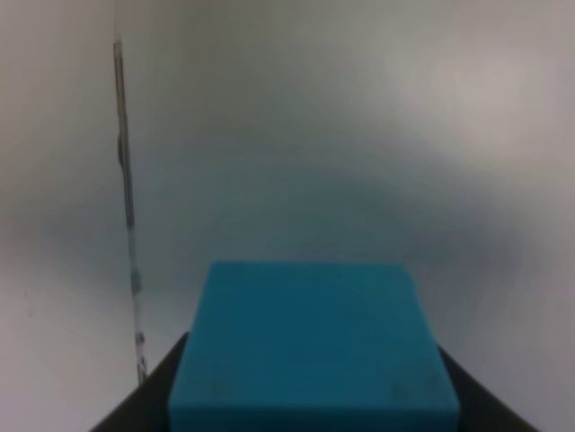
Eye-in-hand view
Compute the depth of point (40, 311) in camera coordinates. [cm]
19.3cm.

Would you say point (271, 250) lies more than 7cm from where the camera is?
Yep.

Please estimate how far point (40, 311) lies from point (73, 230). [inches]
1.4in.

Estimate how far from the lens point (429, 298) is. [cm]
17.2cm.

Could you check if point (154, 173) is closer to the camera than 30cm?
Yep.

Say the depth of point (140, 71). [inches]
6.2in.

